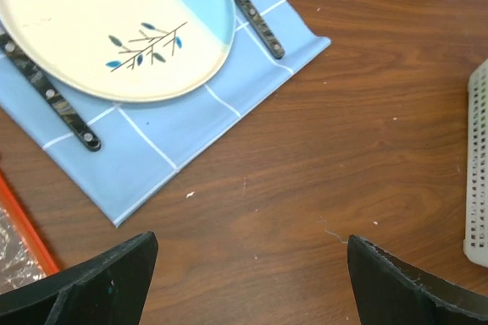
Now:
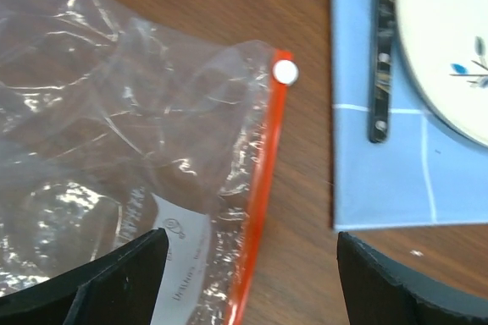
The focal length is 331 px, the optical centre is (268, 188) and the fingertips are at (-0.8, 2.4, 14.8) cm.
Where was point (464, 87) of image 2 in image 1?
[128, 72]
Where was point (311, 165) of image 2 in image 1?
[65, 198]
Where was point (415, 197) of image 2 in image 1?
[153, 162]
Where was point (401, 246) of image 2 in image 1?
[176, 198]
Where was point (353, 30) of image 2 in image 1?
[12, 90]
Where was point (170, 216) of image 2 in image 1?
out of view
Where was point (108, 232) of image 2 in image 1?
out of view
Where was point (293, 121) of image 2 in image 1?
[24, 180]
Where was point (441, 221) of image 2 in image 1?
[181, 164]
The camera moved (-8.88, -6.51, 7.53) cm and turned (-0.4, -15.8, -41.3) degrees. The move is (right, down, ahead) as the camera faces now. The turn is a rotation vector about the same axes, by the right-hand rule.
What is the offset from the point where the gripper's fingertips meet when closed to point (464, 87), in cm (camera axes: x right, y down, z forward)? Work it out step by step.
In image 1: (128, 72)
Lens distortion: small
Without the rotation = (128, 72) rotated by (0.4, 15.8, 41.3) degrees = (325, 43)
Parallax in x = 325 - 464 = -139 px
Pixels from centre = 325 - 268 = 57 px
Depth = (focal length * move right - pixels from centre * move ahead) / parallax = (331 * (-8.88) - 57 * 7.53) / (-139) = (-2939.28 - 429.21) / (-139) = -3368.49 / (-139) = 24.2 cm
Right of the camera: about 14.5 cm
Down from the camera: about -7.4 cm
From the fingertips = (right, down, depth) - fingertips = (14.5, -7.4, 24.2) - (-0.8, 2.4, 14.8) = (15.3, -9.8, 9.4) cm
Between the fingers? no
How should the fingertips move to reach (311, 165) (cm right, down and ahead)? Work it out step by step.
In image 1: (65, 198)
Lens distortion: small
Without the rotation = (65, 198) rotated by (0.4, 15.8, 41.3) degrees = (207, 102)
Parallax in x = 207 - 311 = -104 px
Pixels from centre = 207 - 268 = -61 px
Depth = (focal length * move right - pixels from centre * move ahead) / parallax = (331 * (-8.88) - (-61) * 7.53) / (-104) = (-2939.28 - (-459.33)) / (-104) = -2479.95 / (-104) = 23.8 cm
Right of the camera = (x - centre x) * depth / focal length = (311 - 268) * 23.8 / 331 = 3.1 cm
Down from the camera = (y - centre y) * depth / focal length = (165 - 188) * 23.8 / 331 = -1.7 cm
From the fingertips = (right, down, depth) - fingertips = (3.1, -1.7, 23.8) - (-0.8, 2.4, 14.8) = (3.9, -4.1, 9.0) cm
Between the fingers? no
